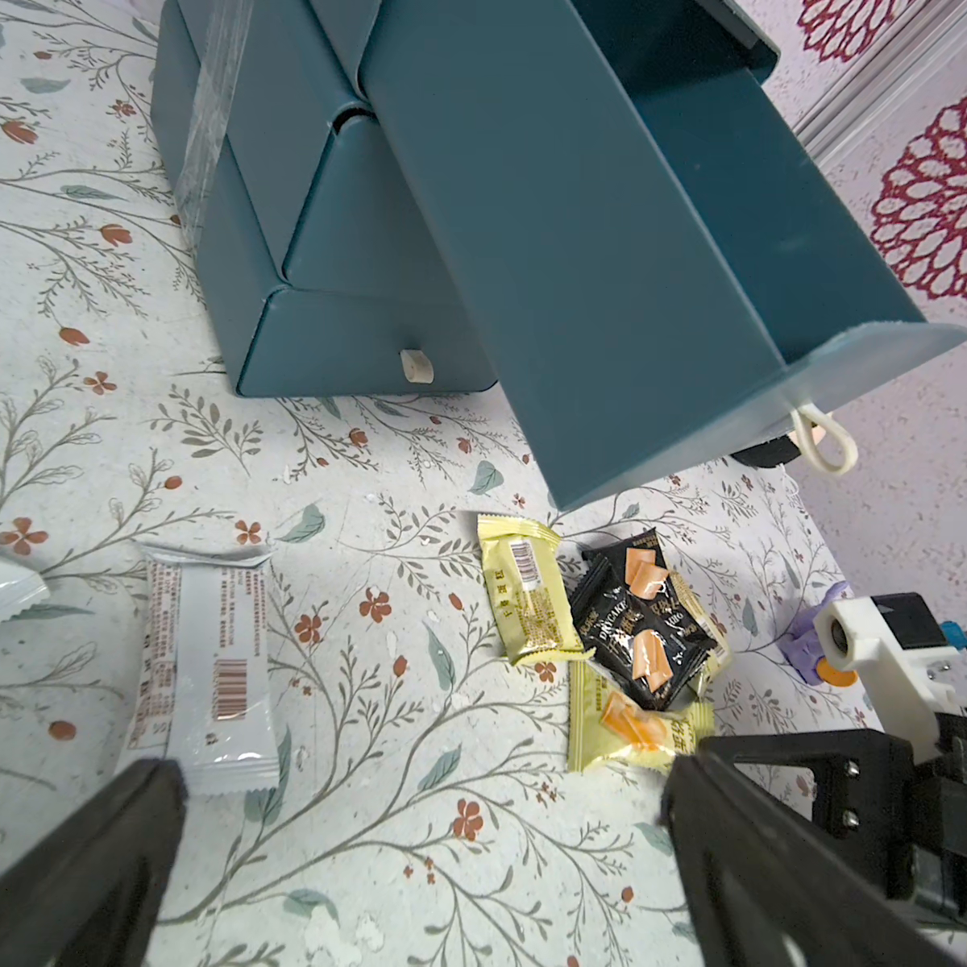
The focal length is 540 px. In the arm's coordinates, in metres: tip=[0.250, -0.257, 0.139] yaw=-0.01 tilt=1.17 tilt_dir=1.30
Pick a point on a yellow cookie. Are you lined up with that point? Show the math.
Yellow cookie: at (632, 727)
Where the gripper would land if it went straight down: (241, 842)
Offset right in the image ≈ 0.184 m
Offset up in the image ≈ 0.052 m
Image right, in the arm's axes = (cos(yaw), sin(yaw)) = (cos(-0.01), sin(-0.01)) = (1.000, -0.010)
Image up, in the arm's axes = (-sin(yaw), cos(yaw)) = (0.010, 1.000)
Move = offset right · image right + offset up · image up = 0.184 · (1.000, -0.010) + 0.052 · (0.010, 1.000) = (0.185, 0.050) m
New position = tip + move = (0.250, -0.257) + (0.185, 0.050) = (0.435, -0.207) m
Distance to move = √(0.185² + 0.050²) = 0.192 m
Lined up (within 0.02 m)? 0.192 ≥ 0.02, so no
